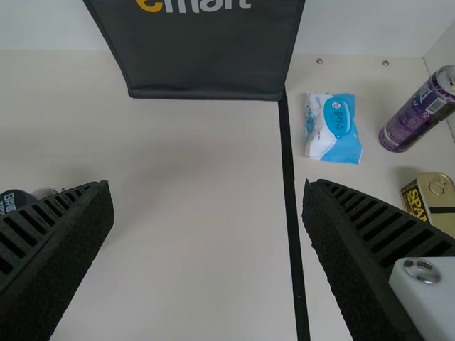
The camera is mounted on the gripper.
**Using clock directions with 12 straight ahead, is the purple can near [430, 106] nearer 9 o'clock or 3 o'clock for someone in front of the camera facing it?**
9 o'clock

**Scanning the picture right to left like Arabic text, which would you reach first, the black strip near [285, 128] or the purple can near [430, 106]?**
the purple can

